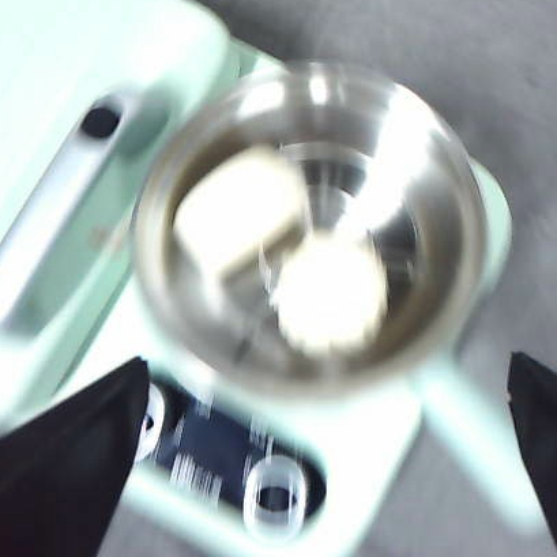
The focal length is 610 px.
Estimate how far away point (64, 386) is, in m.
0.340
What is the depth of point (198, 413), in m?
0.334
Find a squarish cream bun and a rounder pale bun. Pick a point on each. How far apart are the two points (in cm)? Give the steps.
Squarish cream bun: pixel (237, 210), depth ≈ 28.0 cm
Rounder pale bun: pixel (330, 292), depth ≈ 28.6 cm
Offset across the image ≈ 5.7 cm
Depth offset = 28.6 - 28.0 = 0.6 cm
Straight-line distance = √(offset across the image² + depth offset²) = √(5.7² + 0.6²) = 5.7 cm
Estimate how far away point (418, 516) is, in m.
0.380
